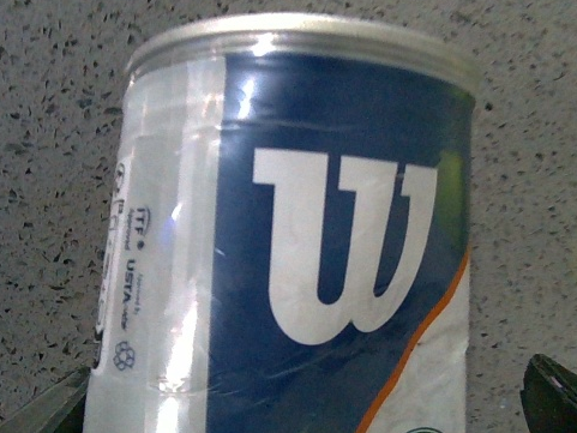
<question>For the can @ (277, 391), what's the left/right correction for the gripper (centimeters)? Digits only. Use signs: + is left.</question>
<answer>0.7</answer>
